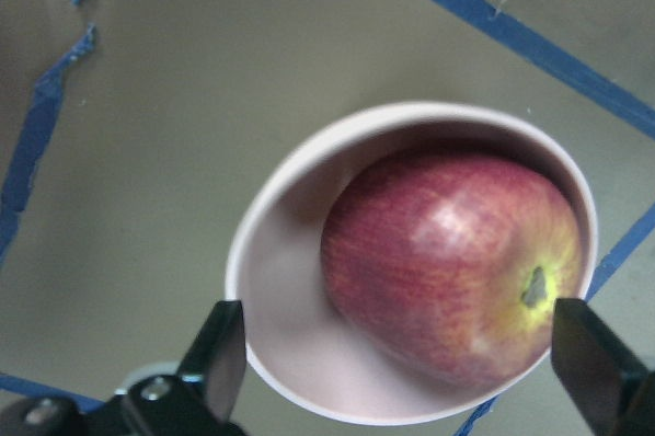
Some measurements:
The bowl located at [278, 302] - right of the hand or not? no
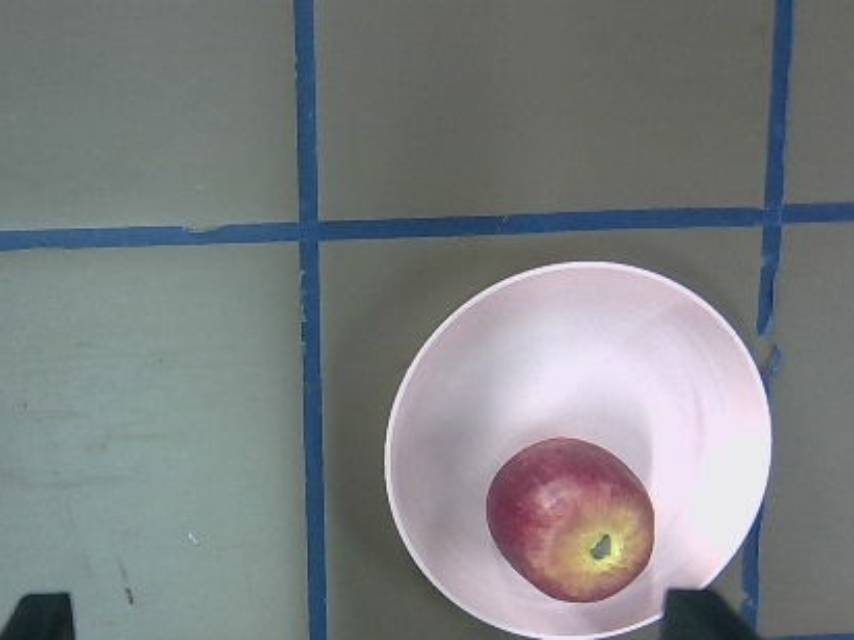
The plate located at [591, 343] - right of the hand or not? yes
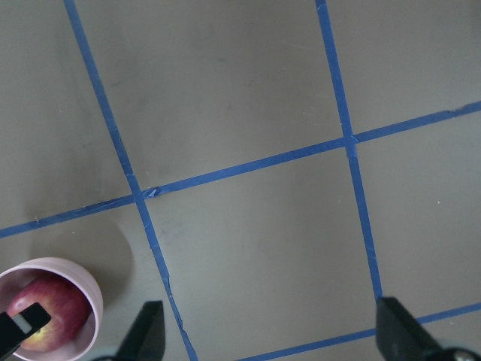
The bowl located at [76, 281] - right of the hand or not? no
